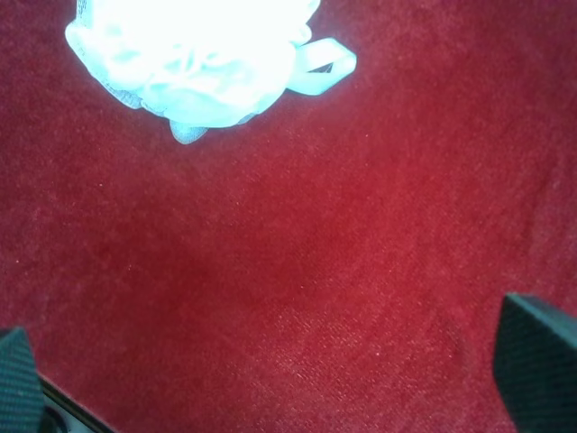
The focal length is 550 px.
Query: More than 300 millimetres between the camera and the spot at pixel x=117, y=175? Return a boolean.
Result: true
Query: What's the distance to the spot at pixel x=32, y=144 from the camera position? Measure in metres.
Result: From where the picture was taken, the spot at pixel x=32, y=144 is about 0.374 metres away.
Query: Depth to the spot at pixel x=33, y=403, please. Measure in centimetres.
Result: The range from the camera to the spot at pixel x=33, y=403 is 11.2 centimetres.
